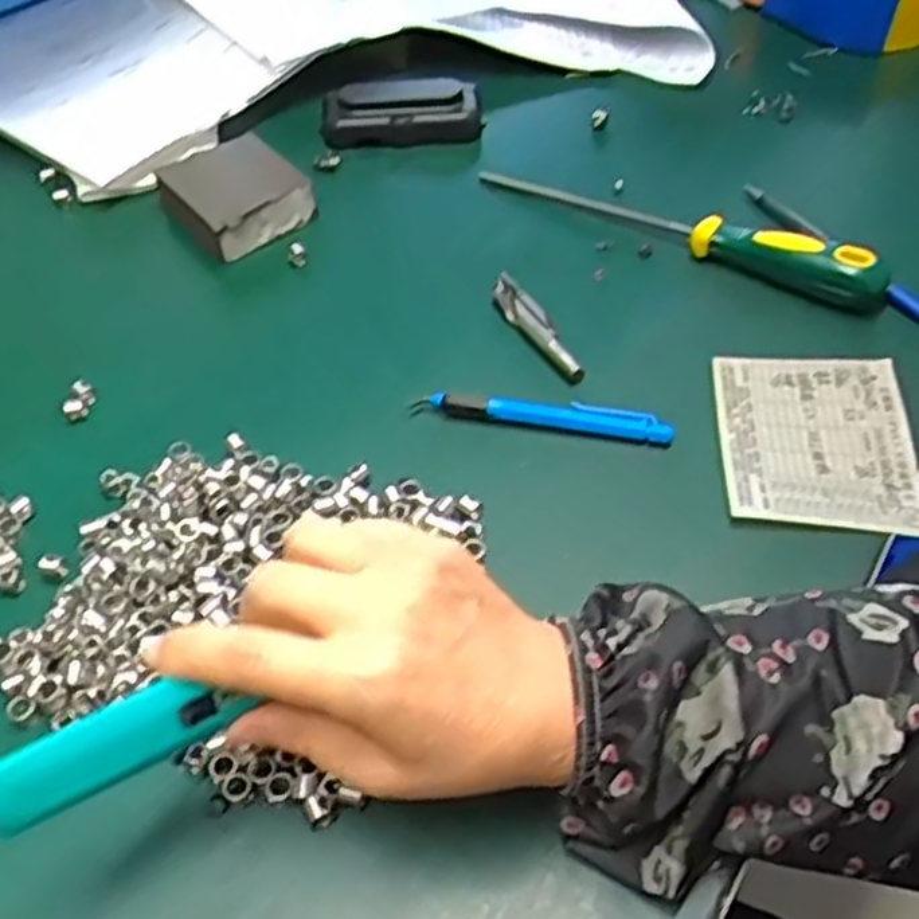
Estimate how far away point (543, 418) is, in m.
0.460
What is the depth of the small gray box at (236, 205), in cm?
57.7
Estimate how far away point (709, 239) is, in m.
0.538
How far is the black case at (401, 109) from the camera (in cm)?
64.2
